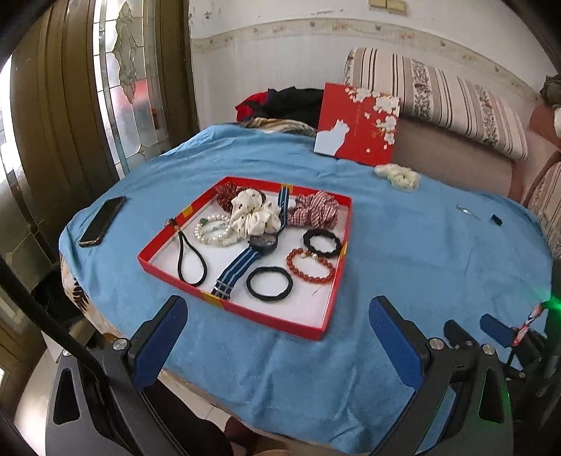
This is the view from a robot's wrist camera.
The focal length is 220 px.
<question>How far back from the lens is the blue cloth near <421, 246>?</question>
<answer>about 0.323 meters</answer>
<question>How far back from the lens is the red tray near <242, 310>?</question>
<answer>about 0.222 meters</answer>
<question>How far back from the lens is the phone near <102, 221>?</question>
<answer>about 0.362 meters</answer>
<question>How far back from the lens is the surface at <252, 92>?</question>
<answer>about 0.963 meters</answer>
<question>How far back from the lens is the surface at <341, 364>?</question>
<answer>about 0.187 meters</answer>
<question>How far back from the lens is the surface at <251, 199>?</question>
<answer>about 0.316 meters</answer>
